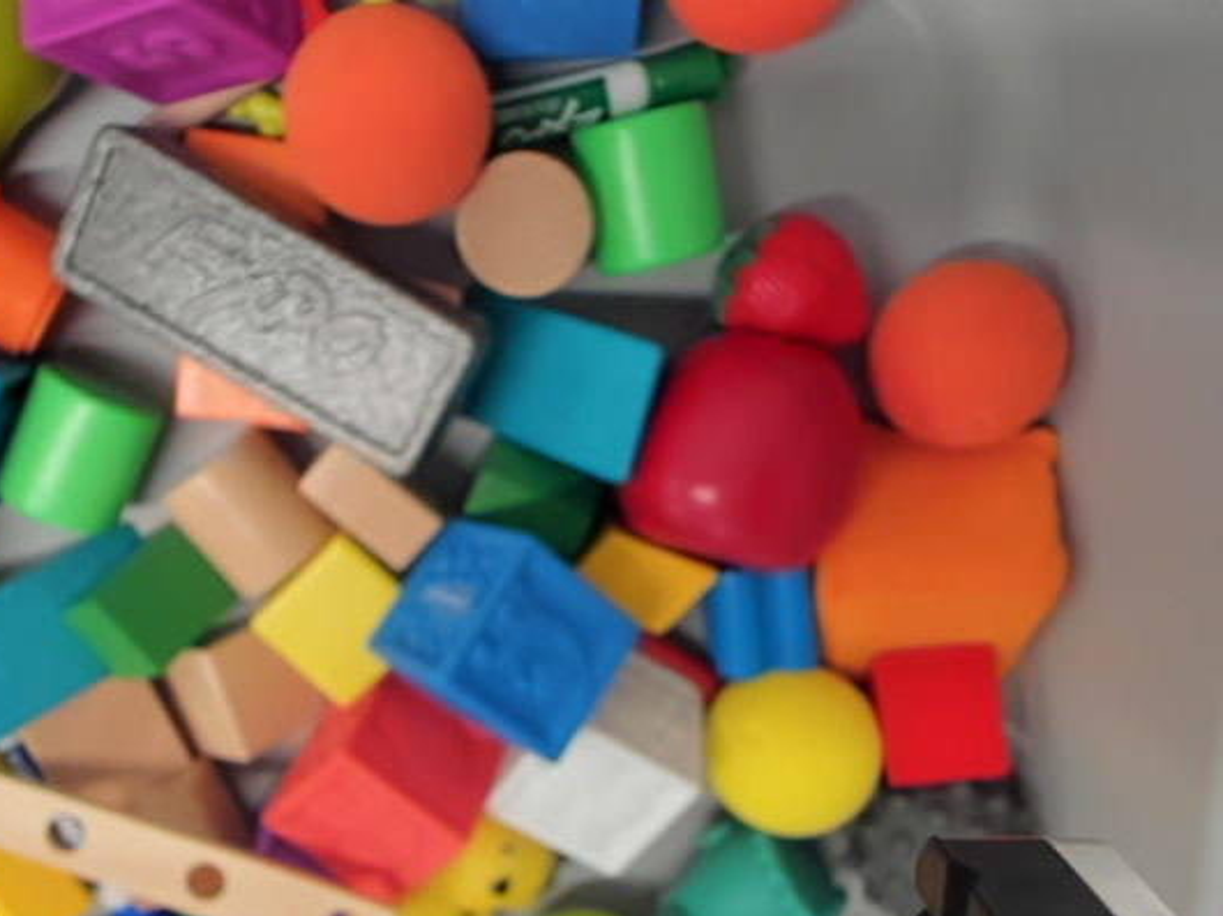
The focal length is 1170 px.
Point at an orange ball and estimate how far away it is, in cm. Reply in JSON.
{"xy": [384, 86], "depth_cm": 31.5}
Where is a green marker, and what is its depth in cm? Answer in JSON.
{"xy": [538, 114], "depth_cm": 36.9}
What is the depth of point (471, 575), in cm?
36.2
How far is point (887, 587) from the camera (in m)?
0.393
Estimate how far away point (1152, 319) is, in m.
0.341
